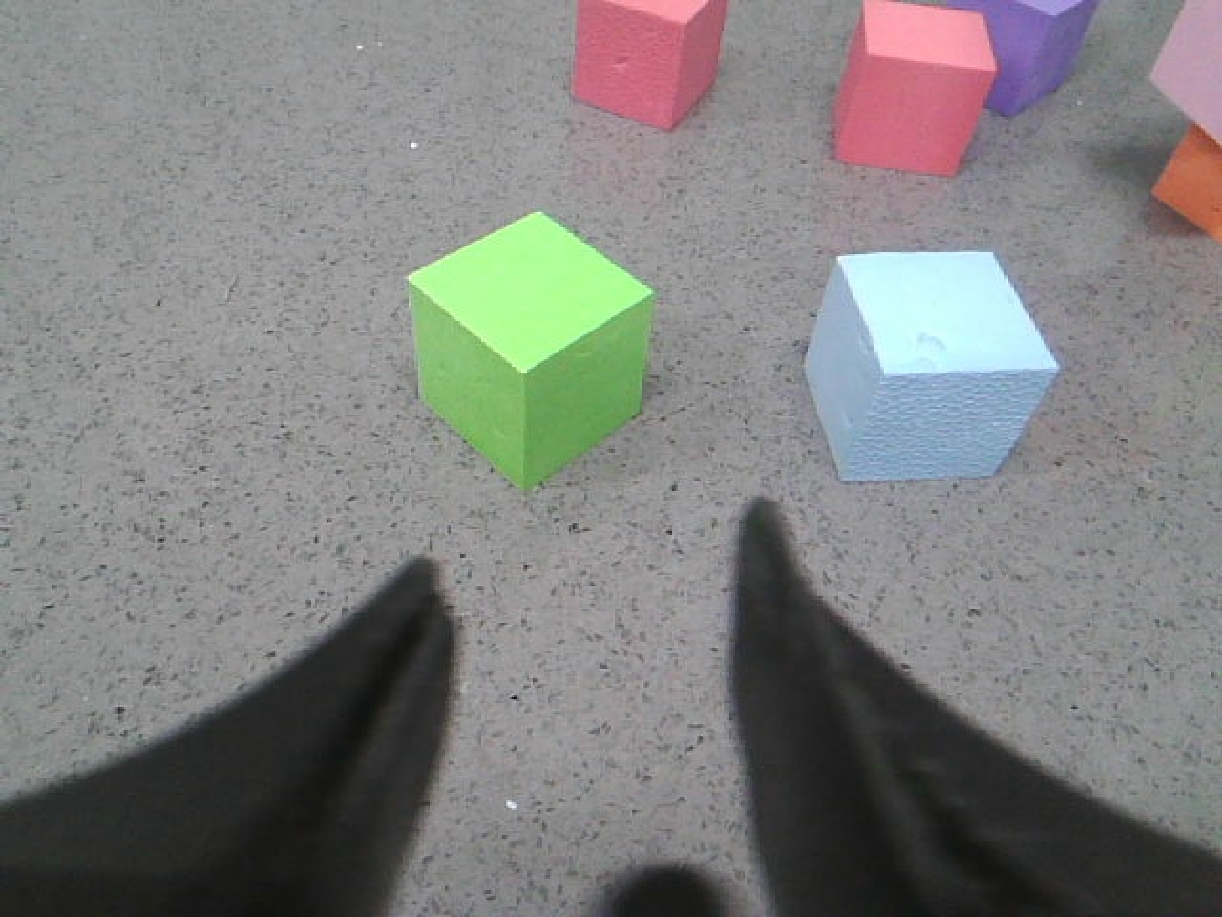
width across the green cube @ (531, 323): 8.9 centimetres
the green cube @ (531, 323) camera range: 30.2 centimetres
